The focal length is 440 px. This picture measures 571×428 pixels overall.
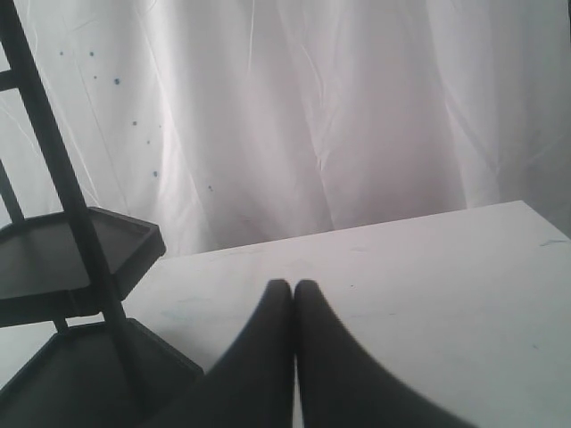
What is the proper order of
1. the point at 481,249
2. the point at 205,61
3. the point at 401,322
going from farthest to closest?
the point at 205,61
the point at 481,249
the point at 401,322

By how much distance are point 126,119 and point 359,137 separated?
1.438 feet

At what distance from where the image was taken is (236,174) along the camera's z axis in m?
0.83

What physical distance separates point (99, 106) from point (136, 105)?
0.07 metres

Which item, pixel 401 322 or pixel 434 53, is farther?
pixel 434 53

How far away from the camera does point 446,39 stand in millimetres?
696

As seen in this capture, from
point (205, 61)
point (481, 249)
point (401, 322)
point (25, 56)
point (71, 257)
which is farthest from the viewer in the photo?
point (205, 61)

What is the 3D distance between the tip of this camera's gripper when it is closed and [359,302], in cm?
43.0

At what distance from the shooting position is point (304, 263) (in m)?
0.67

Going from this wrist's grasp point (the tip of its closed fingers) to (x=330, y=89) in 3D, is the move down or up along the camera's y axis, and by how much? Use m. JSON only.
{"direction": "up", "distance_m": 0.218}

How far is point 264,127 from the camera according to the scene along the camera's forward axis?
31.21 inches

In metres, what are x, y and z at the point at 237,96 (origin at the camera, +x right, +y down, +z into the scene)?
(-0.083, -0.179, 0.784)

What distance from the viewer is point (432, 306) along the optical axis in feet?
1.62

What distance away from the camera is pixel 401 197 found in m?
0.79

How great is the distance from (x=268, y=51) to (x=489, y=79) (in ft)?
1.19

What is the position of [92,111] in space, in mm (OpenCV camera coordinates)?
(-365, -164, 841)

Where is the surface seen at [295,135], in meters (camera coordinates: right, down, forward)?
(0.020, -0.110, 0.788)

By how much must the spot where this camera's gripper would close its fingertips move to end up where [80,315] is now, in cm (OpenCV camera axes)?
(-13.4, 4.3, 16.7)

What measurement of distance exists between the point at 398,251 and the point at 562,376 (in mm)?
294

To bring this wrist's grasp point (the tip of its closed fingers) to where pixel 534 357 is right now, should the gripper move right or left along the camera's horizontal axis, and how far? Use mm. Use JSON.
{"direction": "right", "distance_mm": 218}

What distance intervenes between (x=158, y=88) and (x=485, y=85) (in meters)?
0.56

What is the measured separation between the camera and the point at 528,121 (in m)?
0.72

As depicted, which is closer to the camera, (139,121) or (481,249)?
(481,249)

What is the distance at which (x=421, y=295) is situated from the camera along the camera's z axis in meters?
0.52

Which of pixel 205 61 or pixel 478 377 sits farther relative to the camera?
pixel 205 61

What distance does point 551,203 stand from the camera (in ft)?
2.47

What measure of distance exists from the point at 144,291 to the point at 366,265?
1.128 feet
